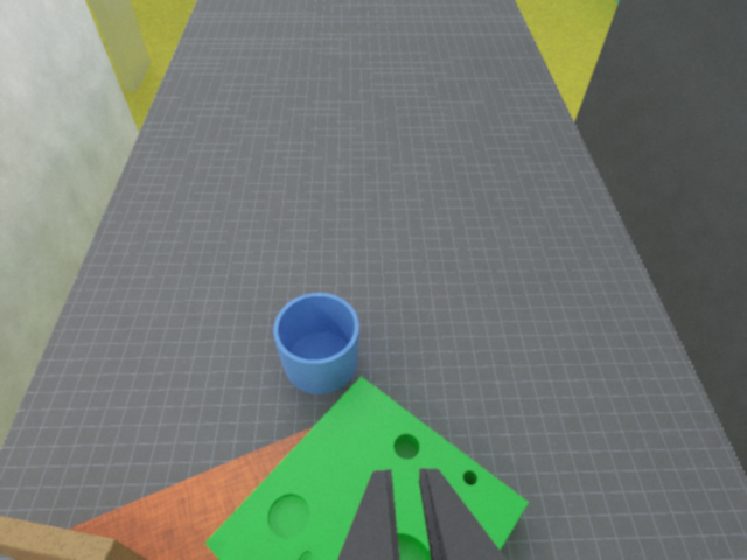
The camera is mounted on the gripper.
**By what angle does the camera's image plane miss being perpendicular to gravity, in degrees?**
39°.

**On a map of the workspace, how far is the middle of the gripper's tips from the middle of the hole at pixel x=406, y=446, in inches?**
3.6 inches.

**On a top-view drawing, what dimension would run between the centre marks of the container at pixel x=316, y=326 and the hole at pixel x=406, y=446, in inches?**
4.2 inches.

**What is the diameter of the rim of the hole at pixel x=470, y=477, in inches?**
0.4 inches.

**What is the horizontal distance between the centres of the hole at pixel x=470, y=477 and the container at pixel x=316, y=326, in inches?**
6.0 inches.

